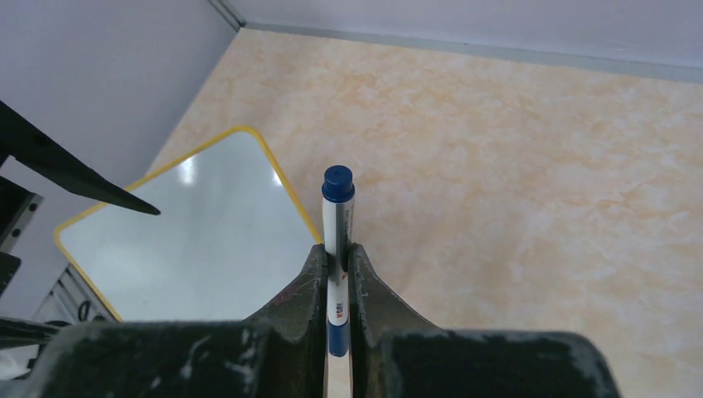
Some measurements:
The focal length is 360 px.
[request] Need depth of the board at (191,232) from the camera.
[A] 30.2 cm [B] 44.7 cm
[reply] B
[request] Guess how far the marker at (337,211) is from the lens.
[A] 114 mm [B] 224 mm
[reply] A
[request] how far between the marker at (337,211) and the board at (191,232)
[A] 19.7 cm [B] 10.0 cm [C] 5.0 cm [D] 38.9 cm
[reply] D
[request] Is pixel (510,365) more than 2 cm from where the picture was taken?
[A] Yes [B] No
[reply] A
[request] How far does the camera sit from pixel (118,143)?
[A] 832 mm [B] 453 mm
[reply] A
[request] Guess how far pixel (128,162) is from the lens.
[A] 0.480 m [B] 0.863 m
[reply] B
